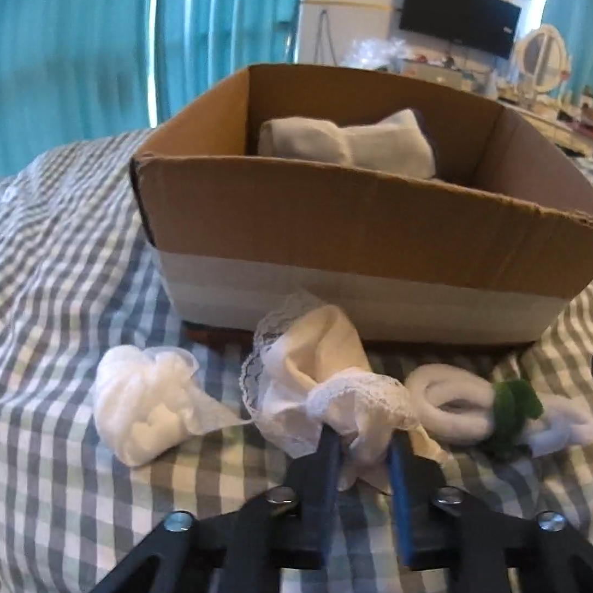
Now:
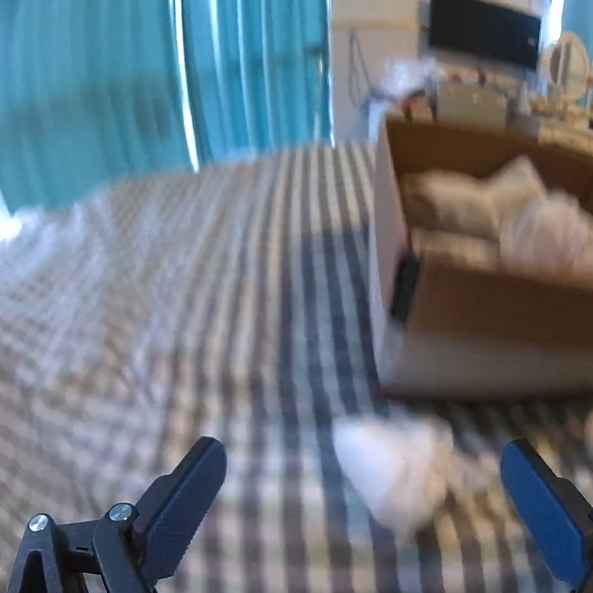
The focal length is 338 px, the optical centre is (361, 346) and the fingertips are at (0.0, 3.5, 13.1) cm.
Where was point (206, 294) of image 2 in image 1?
[78, 243]
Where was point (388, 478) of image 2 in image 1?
[102, 397]
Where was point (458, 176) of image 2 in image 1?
[325, 120]
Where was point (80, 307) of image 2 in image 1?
out of view
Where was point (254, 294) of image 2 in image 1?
[113, 241]
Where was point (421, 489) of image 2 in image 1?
[131, 411]
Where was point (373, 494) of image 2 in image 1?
[95, 414]
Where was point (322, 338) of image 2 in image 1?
[154, 278]
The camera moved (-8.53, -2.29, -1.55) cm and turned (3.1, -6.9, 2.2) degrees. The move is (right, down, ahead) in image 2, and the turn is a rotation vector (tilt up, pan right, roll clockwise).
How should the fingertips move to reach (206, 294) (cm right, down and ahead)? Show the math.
In image 1: (78, 243)
Lens distortion: too large to triangulate
Depth ≈ 23.0 cm
Right of the camera ≈ -11.5 cm
Down from the camera ≈ -3.9 cm
From the fingertips = (right, down, depth) - fingertips = (-11.5, -3.9, 23.0) - (0.0, 3.5, 13.1) = (-11.5, -7.4, 9.9) cm
Would closing now pinch that exact spot? no
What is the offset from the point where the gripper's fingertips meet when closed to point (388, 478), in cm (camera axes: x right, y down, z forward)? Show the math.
In image 1: (102, 397)
Lens distortion: too large to triangulate
Depth ≈ 11.8 cm
Right of the camera ≈ 1.0 cm
Down from the camera ≈ 4.9 cm
From the fingertips = (right, down, depth) - fingertips = (1.0, 4.9, 11.8) - (0.0, 3.5, 13.1) = (1.0, 1.4, -1.3) cm
Would closing now pinch that exact spot? yes
